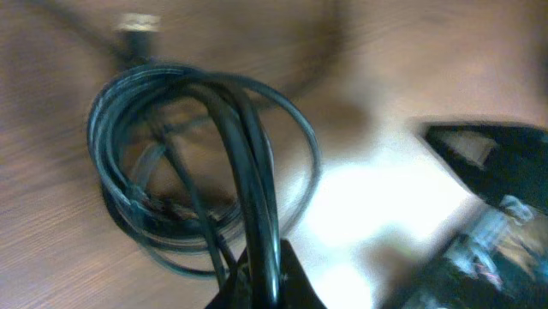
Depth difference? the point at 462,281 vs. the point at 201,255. 6.1 inches
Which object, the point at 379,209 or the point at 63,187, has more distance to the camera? The point at 379,209
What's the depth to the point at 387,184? 13.0 inches
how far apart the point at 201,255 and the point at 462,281 14.4 inches
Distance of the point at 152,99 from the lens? 7.6 inches
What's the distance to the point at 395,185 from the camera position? 13.4 inches
